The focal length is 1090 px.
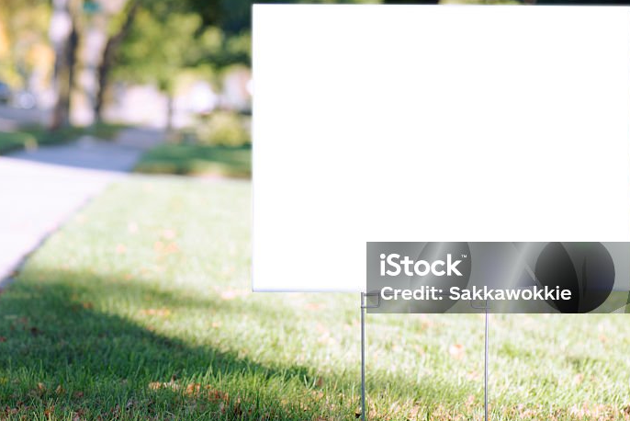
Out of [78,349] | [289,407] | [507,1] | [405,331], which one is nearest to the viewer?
[289,407]

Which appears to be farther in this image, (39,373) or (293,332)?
(293,332)

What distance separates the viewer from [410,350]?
6172 mm

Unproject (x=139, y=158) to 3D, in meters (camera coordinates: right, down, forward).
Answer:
(-3.66, -1.08, 22.53)

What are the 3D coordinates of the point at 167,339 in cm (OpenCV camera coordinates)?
(-81, 71, 596)

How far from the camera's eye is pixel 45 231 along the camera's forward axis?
10431 mm

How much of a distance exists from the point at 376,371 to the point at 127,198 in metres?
8.22

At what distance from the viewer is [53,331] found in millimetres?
5954

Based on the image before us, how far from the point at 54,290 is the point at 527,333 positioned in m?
3.06

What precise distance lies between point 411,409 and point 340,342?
1443 millimetres

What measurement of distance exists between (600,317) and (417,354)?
2124mm

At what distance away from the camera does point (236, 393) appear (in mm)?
4857

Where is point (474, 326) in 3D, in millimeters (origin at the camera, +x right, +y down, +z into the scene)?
(1038, 757, 7179)

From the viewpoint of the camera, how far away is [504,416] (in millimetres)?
4861

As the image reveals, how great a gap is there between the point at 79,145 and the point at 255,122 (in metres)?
23.1

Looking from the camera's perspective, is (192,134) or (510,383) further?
(192,134)

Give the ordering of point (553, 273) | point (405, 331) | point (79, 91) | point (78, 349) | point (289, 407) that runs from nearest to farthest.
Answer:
point (553, 273)
point (289, 407)
point (78, 349)
point (405, 331)
point (79, 91)

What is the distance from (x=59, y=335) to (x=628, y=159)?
10.7ft

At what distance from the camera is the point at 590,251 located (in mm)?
3937

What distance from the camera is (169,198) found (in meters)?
13.6

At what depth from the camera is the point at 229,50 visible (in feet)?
83.2

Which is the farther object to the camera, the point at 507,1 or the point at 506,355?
the point at 507,1

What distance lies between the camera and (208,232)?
10537 mm
